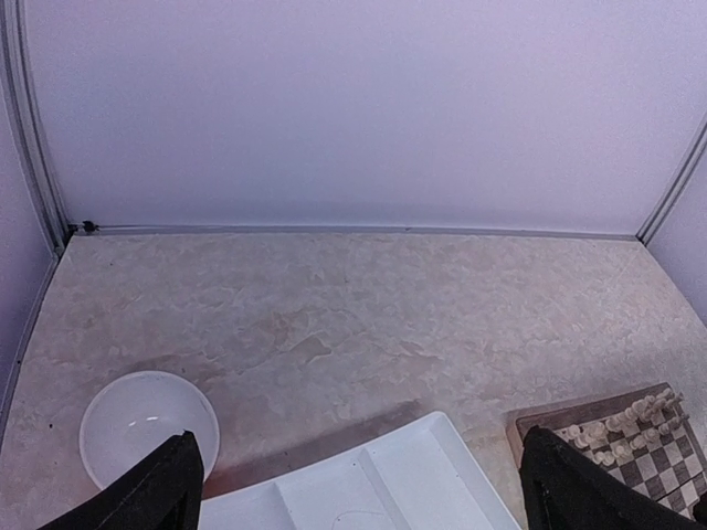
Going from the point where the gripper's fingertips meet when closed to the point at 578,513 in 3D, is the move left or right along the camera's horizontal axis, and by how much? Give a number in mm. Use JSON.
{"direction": "right", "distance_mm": 47}

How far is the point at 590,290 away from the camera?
1.859ft

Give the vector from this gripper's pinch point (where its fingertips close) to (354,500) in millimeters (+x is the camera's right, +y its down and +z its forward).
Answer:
(-2, 152, 201)

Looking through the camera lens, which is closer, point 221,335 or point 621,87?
point 221,335

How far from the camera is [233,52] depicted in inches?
15.30

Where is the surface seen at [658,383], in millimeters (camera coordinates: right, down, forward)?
(425, 165, 412)

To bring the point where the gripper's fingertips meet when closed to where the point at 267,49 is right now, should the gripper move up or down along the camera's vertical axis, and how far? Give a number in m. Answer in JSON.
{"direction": "up", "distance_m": 0.300}

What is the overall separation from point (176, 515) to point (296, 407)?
284 mm

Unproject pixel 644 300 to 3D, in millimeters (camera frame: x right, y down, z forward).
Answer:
(532, 65, 578)

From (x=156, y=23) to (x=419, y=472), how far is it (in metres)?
0.540

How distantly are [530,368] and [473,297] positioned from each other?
0.124 metres

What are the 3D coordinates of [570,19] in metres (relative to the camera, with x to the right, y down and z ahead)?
(0.302, -0.345, 0.412)

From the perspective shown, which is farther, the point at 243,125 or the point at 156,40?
the point at 243,125

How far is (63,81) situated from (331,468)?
1.734ft

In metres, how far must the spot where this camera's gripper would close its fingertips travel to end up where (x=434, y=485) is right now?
0.275

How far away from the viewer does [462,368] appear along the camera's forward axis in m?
0.419

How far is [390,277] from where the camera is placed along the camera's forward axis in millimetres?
508

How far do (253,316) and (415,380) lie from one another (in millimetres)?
191

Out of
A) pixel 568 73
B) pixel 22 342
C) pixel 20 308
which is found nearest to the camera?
pixel 22 342

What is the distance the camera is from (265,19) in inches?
14.56

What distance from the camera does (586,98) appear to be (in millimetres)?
508

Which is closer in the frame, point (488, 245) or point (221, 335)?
point (221, 335)

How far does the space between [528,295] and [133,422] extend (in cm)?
51.8

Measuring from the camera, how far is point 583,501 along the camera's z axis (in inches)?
2.42

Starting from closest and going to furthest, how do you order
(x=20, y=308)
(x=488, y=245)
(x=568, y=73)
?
(x=20, y=308) → (x=568, y=73) → (x=488, y=245)

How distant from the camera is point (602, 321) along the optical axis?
20.34 inches

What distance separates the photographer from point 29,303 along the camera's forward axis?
394mm
